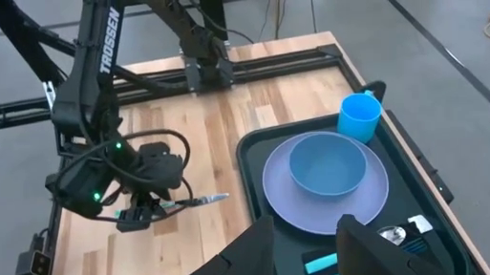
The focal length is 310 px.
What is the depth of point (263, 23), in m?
2.644
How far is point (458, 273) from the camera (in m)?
0.538
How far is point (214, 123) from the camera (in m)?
0.775
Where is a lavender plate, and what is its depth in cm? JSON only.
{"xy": [313, 213], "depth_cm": 60.5}
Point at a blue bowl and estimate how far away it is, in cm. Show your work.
Position in the image: (328, 162)
Edge pixels: (289, 163), (366, 163)
Apparent size = 366 - 289 = 77 px
Actual size ≈ 14.7 cm
Depth = focal length · actual size / apparent size = 310 · 14.7 / 77 = 59.2 cm
